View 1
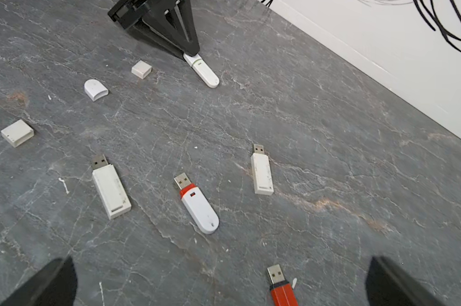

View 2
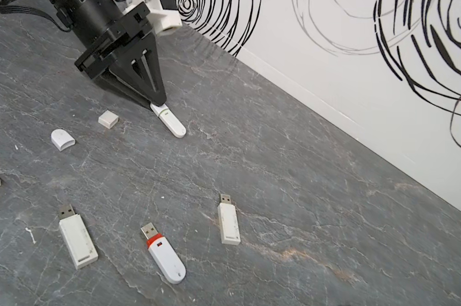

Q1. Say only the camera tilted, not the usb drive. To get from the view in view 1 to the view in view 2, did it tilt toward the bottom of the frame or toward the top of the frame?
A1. Toward the top of the frame

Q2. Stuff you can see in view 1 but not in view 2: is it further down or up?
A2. Down

